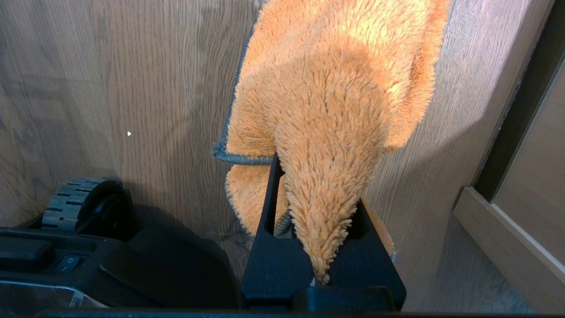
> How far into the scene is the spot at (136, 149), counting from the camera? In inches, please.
19.5 in
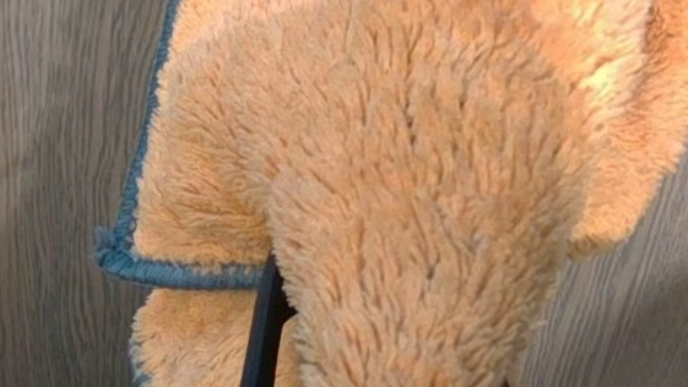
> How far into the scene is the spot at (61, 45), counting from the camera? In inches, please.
17.4 in
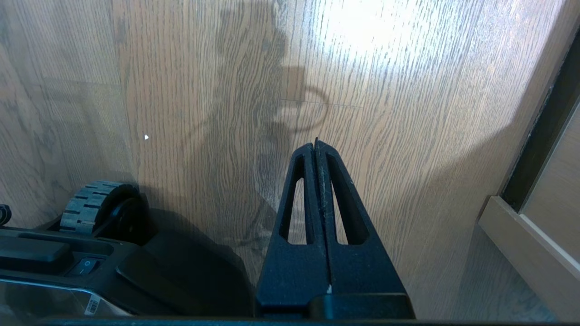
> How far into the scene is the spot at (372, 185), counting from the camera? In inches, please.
19.8 in
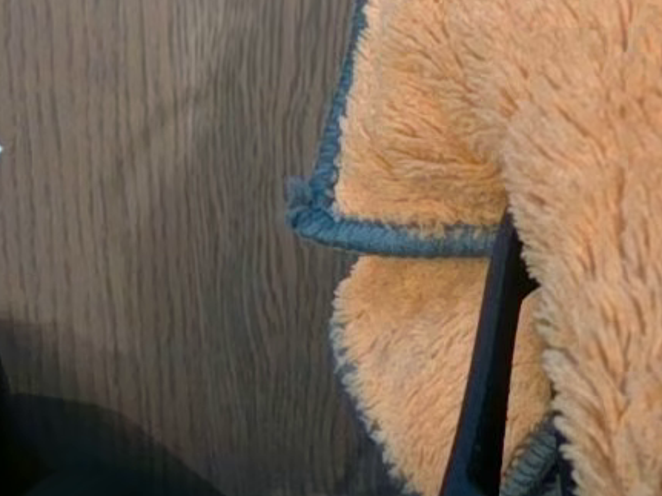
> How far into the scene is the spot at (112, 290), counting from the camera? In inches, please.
21.5 in
